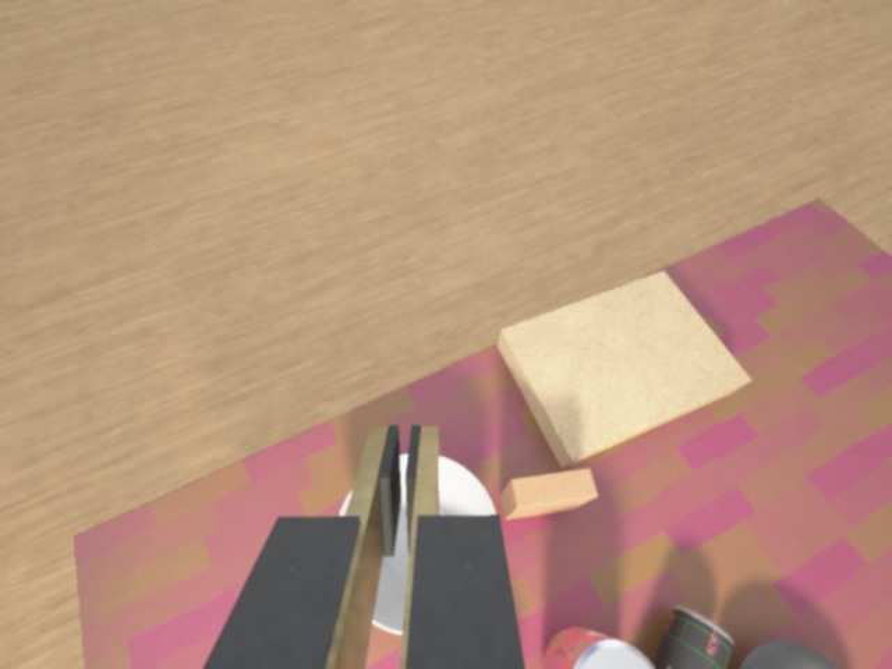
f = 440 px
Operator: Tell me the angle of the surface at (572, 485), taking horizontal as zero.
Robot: about 0 degrees
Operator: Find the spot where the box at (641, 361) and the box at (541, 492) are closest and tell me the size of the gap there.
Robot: about 0.020m
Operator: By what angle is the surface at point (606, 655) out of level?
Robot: about 1 degree
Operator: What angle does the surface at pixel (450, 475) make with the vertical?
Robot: about 19 degrees
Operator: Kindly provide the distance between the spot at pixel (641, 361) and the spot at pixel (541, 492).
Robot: about 0.226m
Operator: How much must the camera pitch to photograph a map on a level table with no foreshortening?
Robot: about 29 degrees
